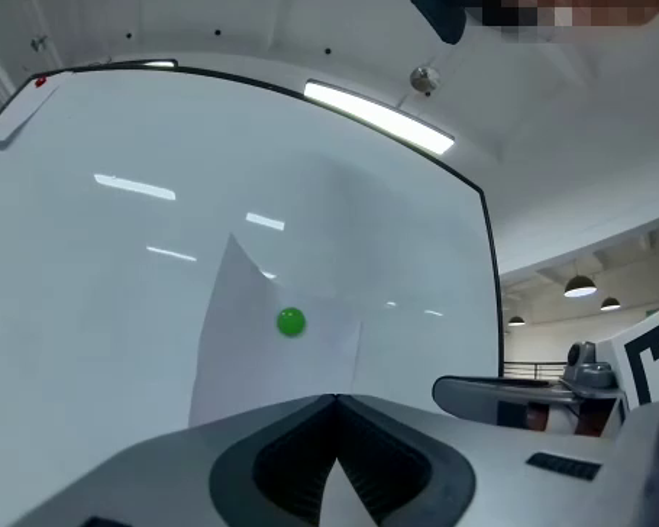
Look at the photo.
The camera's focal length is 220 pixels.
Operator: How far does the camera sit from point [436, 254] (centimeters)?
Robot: 35.7 cm
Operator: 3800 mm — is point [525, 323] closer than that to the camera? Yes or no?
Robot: no
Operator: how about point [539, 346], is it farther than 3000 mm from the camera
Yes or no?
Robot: yes
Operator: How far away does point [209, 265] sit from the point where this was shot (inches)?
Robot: 8.8 in
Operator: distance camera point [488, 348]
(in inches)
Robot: 13.7 in
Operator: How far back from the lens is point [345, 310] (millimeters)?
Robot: 264 mm
